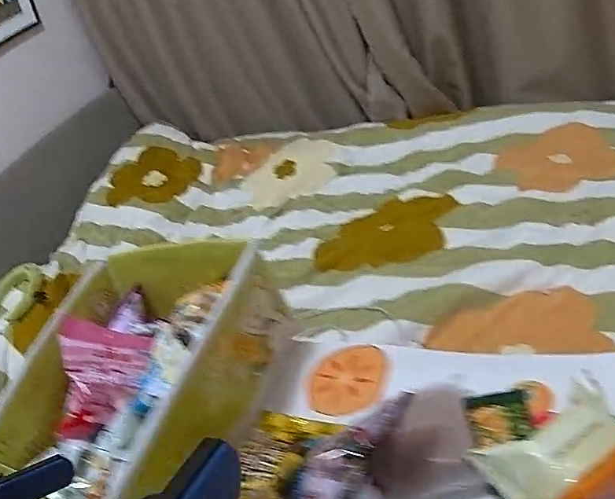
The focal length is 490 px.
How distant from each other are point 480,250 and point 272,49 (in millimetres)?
1032

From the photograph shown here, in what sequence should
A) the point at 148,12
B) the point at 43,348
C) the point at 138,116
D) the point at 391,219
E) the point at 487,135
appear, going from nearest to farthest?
the point at 43,348
the point at 391,219
the point at 487,135
the point at 148,12
the point at 138,116

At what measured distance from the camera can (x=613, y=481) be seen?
22.0cm

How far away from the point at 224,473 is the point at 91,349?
376mm

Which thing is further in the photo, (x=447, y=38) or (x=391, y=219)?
(x=447, y=38)

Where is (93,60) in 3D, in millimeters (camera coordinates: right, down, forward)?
(-840, -709, 1591)

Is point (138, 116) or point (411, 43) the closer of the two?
point (411, 43)

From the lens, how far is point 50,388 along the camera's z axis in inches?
18.64

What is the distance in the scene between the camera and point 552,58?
1.090m

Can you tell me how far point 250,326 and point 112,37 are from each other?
157.0 centimetres

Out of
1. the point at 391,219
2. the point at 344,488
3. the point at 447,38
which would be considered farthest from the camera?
the point at 447,38

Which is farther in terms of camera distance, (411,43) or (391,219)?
(411,43)

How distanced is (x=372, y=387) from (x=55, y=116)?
5.043 feet

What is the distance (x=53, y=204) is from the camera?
135.6cm

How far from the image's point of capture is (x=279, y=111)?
5.299 ft

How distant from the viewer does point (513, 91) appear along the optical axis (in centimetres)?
119.6

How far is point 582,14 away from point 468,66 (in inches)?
13.95

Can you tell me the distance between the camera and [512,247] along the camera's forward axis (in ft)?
2.405

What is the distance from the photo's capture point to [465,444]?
0.998ft

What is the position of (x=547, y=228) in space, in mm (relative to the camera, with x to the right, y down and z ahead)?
(400, -43, 742)

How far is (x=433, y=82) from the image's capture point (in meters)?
1.264

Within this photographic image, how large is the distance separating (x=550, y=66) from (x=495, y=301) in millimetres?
812

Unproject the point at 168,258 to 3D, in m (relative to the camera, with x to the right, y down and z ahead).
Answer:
(-0.158, 0.007, 0.531)
